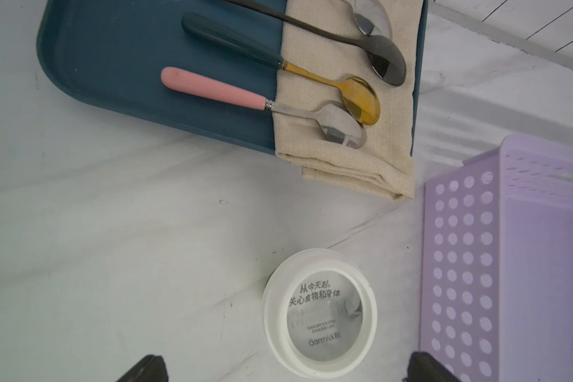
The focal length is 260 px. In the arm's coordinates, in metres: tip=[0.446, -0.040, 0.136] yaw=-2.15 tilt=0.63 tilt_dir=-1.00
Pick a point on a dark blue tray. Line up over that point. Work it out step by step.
Dark blue tray: pixel (111, 34)
Spot straight below the gripper: (235, 297)
Gap right in the image ~ -0.098 m
Gap up in the image ~ 0.192 m
Image right, in the arm's axes = (cos(yaw), sin(yaw)) = (cos(-2.15), sin(-2.15)) = (-0.547, -0.837)
Image up, in the arm's axes = (-sin(yaw), cos(yaw)) = (0.837, -0.547)
Move = gap right * image right + gap up * image up = -0.098 * (-0.547, -0.837) + 0.192 * (0.837, -0.547) = (0.214, -0.023) m
New position = tip + move = (0.446, -0.040) + (0.214, -0.023) = (0.660, -0.063) m
Distance to move = sqrt(0.214**2 + (-0.023)**2) = 0.215 m
Already lined up (within 0.02 m)? 0.215 >= 0.02, so no
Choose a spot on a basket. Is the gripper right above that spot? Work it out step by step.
Basket: pixel (529, 299)
Spot straight below the gripper: (235, 297)
Gap right in the image ~ 0.328 m
Gap up in the image ~ -0.021 m
Image right, in the arm's axes = (cos(yaw), sin(yaw)) = (cos(-2.15), sin(-2.15)) = (-0.547, -0.837)
Image up, in the arm's axes = (-sin(yaw), cos(yaw)) = (0.837, -0.547)
Move = gap right * image right + gap up * image up = 0.328 * (-0.547, -0.837) + (-0.021) * (0.837, -0.547) = (-0.197, -0.263) m
New position = tip + move = (0.446, -0.040) + (-0.197, -0.263) = (0.249, -0.303) m
Distance to move = sqrt((-0.197)**2 + (-0.263)**2) = 0.329 m
Lined up (within 0.02 m)? 0.329 >= 0.02, so no
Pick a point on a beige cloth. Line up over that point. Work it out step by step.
Beige cloth: pixel (375, 168)
Spot straight below the gripper: (235, 297)
Gap right in the image ~ 0.106 m
Gap up in the image ~ 0.097 m
Image right, in the arm's axes = (cos(yaw), sin(yaw)) = (cos(-2.15), sin(-2.15)) = (-0.547, -0.837)
Image up, in the arm's axes = (-sin(yaw), cos(yaw)) = (0.837, -0.547)
Move = gap right * image right + gap up * image up = 0.106 * (-0.547, -0.837) + 0.097 * (0.837, -0.547) = (0.023, -0.142) m
New position = tip + move = (0.446, -0.040) + (0.023, -0.142) = (0.469, -0.182) m
Distance to move = sqrt(0.023**2 + (-0.142)**2) = 0.144 m
Already lined up (within 0.02 m)? 0.144 >= 0.02, so no
